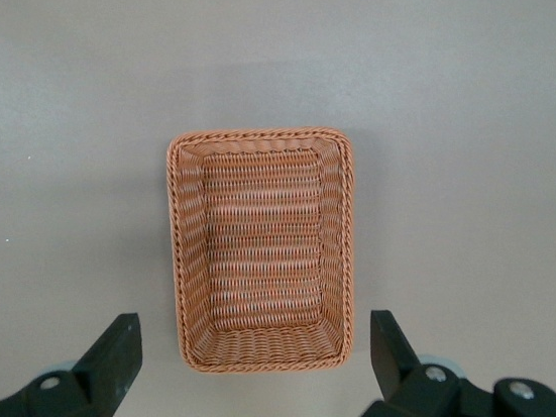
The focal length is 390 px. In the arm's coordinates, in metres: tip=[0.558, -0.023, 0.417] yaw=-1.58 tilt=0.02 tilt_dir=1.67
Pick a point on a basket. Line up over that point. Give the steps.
Basket: at (260, 197)
Going straight down, the gripper lands at: (278, 184)
Offset right in the image ~ -0.025 m
Offset up in the image ~ -0.018 m
Image right, in the arm's axes = (cos(yaw), sin(yaw)) = (cos(-1.58), sin(-1.58)) = (-0.009, -1.000)
Image up, in the arm's axes = (-sin(yaw), cos(yaw)) = (1.000, -0.009)
Move = offset right * image right + offset up * image up = -0.025 * (-0.009, -1.000) + (-0.018) * (1.000, -0.009) = (-0.018, 0.025) m
Target = tip + move = (0.558, -0.023) + (-0.018, 0.025) = (0.540, 0.002) m
Length of the move = sqrt((-0.018)**2 + 0.025**2) = 0.031 m
Lined up before the move (within 0.02 m)? 0.031 >= 0.02, so no
